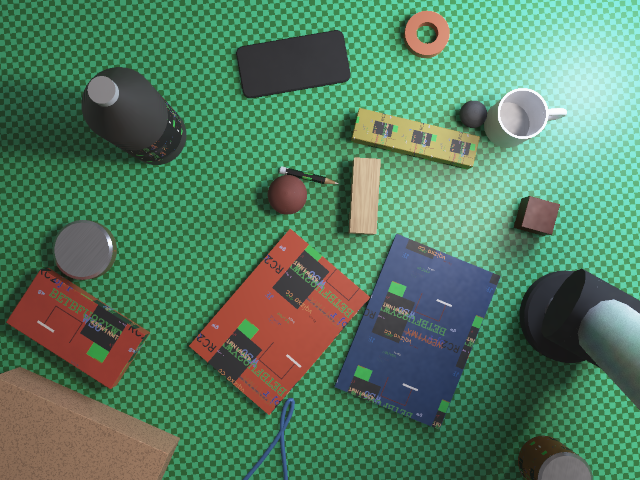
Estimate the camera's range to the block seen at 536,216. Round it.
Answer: 114 cm
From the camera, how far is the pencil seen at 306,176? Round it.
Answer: 117 cm
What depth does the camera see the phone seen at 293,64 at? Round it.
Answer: 118 cm
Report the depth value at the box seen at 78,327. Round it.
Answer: 113 cm
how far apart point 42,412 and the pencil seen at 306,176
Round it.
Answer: 49 cm
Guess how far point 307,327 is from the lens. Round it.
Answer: 116 cm
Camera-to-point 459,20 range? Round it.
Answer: 119 cm
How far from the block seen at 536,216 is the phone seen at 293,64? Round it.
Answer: 41 cm
